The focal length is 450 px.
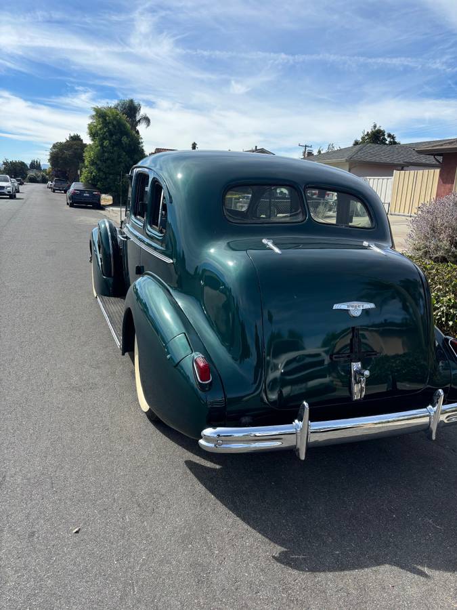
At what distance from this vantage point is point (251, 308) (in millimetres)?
2520

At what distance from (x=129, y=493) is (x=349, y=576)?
1277mm

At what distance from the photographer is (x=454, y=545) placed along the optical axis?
2396mm

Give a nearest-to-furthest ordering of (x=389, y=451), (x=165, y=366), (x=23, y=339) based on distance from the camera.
(x=165, y=366) < (x=389, y=451) < (x=23, y=339)

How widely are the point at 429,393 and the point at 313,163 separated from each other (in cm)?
226

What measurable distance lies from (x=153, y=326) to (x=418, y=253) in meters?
6.04

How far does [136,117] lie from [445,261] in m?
36.8

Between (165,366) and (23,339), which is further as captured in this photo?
(23,339)

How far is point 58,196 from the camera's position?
38844 mm

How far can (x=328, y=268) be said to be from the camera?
269 centimetres

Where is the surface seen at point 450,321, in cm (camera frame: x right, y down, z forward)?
(239, 18, 490)

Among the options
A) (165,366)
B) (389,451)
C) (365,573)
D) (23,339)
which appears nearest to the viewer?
(365,573)

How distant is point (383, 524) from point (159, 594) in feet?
4.20

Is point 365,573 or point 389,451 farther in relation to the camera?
point 389,451

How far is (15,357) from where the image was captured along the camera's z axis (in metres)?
4.47

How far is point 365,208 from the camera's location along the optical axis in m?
3.82

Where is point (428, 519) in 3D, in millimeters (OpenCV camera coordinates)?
(1141, 1220, 2588)

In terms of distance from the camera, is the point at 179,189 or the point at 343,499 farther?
the point at 179,189

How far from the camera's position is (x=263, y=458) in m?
3.12

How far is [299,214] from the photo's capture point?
3.48 m

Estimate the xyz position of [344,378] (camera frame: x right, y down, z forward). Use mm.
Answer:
(668, 421, 2605)

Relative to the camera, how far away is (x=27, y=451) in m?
3.00

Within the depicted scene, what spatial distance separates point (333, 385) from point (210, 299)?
87 cm
